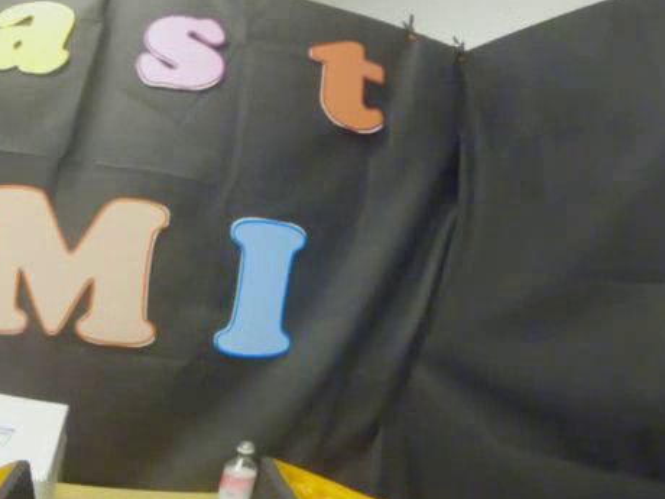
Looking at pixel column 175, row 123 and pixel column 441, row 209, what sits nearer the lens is pixel column 175, row 123.
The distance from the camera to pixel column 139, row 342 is 880 mm.
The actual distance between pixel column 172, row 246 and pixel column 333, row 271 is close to 385 mm.
